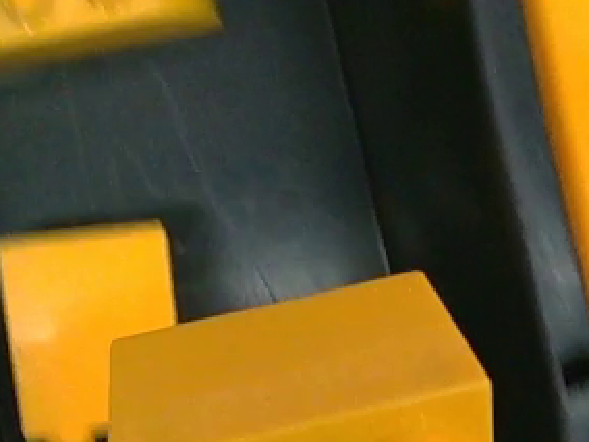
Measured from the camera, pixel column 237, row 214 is 19.7 centimetres away.
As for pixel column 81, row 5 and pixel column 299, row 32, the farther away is pixel column 299, row 32.
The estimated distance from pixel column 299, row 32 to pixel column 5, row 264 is 8.9 centimetres.
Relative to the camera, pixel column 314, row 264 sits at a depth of 20.0 centimetres.
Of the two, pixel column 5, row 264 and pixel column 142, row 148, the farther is pixel column 142, row 148.
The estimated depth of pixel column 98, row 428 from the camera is 15.9 centimetres.
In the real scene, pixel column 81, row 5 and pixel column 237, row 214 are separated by 5.8 centimetres, point to point.
